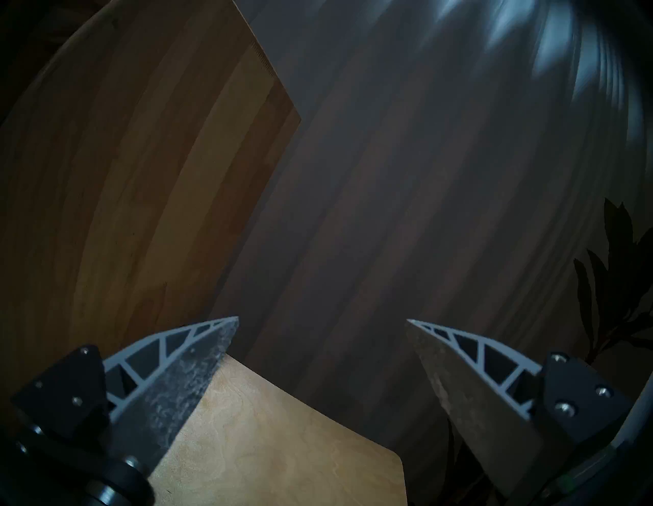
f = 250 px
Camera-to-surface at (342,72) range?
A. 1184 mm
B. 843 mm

B

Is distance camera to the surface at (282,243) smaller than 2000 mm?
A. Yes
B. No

A

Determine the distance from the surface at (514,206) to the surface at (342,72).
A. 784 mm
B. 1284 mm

A

